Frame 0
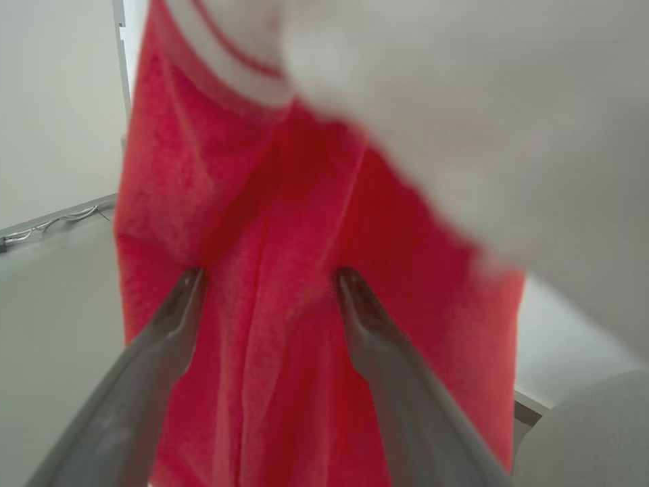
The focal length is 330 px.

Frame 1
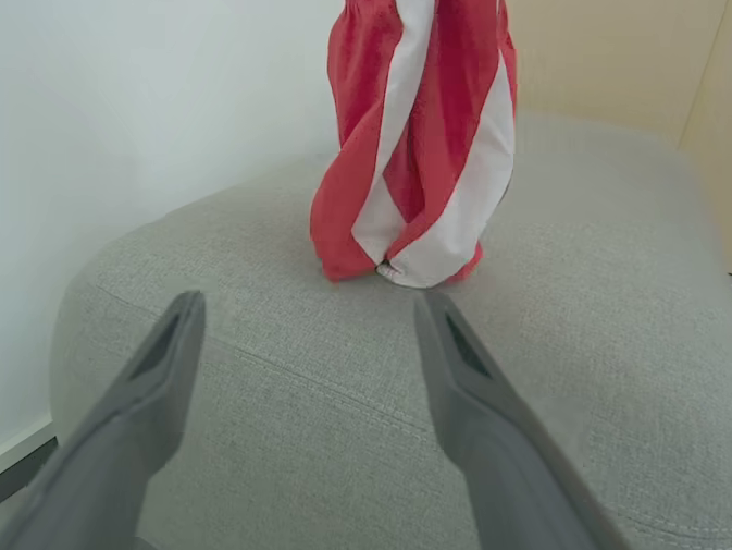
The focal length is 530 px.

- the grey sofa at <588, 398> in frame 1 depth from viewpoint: 0.327 m
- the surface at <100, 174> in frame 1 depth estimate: 0.550 m
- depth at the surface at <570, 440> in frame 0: 0.377 m
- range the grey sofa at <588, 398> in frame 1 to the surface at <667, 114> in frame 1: 1.237 m
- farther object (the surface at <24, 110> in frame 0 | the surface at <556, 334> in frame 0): The surface at <24, 110> in frame 0
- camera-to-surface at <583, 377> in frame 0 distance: 0.535 m
